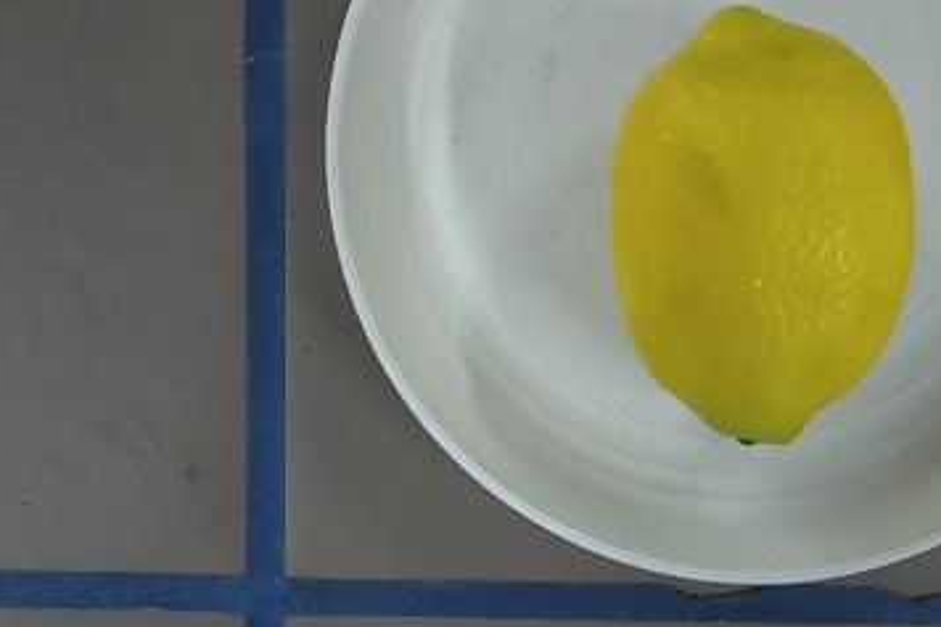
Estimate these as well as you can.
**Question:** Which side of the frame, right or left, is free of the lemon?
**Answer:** Left.

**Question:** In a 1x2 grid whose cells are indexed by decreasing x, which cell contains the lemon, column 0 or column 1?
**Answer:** Column 0.

